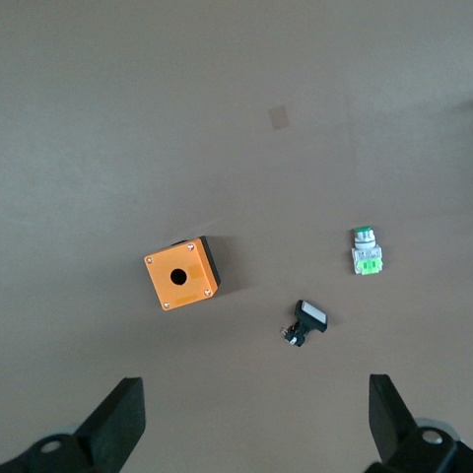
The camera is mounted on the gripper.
Input: Along the line the hand is pointing, how far ahead of the fingertips does the orange box near (182, 270) lie? Give it in m. Return JSON.
Output: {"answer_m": 0.330}
Input: Which side of the fingers is the orange box near (182, 270) on, and how far over? Give it in m. Return JSON. Use signs: + is right.
Output: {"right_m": -0.120}
